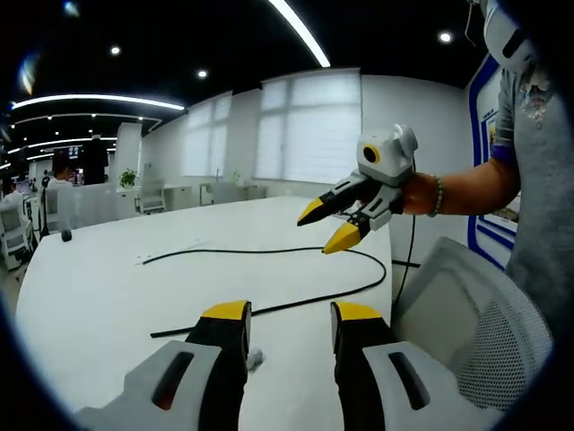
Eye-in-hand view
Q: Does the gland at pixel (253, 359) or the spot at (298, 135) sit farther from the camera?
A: Of the two, the gland at pixel (253, 359) and the spot at (298, 135), the farther is the spot at (298, 135).
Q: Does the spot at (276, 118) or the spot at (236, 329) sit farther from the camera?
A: Of the two, the spot at (276, 118) and the spot at (236, 329), the farther is the spot at (276, 118).
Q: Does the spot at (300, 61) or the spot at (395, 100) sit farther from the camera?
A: Of the two, the spot at (300, 61) and the spot at (395, 100), the farther is the spot at (300, 61).
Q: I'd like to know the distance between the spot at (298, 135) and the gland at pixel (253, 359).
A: The actual distance between the spot at (298, 135) and the gland at pixel (253, 359) is close to 2.84 metres.
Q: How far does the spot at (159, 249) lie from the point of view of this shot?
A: The image puts the spot at (159, 249) at a depth of 0.50 metres.
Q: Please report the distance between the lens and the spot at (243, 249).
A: Looking through the camera, the spot at (243, 249) is about 0.59 metres away.
